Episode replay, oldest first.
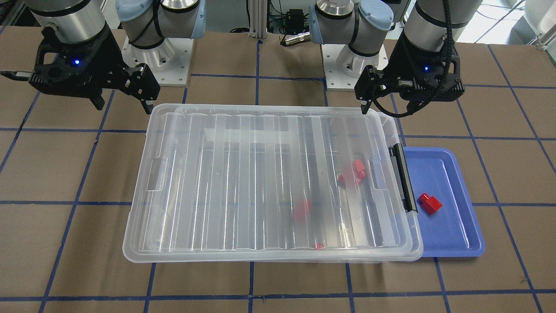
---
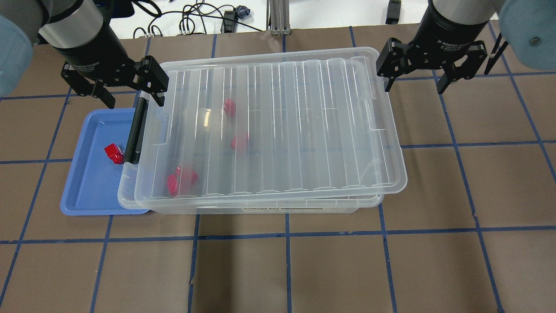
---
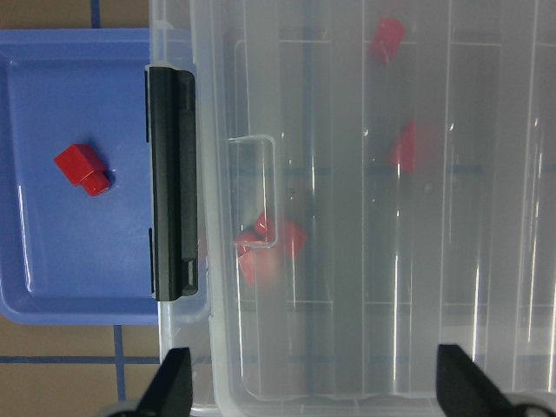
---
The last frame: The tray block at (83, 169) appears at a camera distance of 444mm.
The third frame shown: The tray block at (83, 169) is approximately 41mm in width.
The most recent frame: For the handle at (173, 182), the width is 32mm.
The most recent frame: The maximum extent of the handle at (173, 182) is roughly 173mm.
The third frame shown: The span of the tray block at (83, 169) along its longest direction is 60mm.
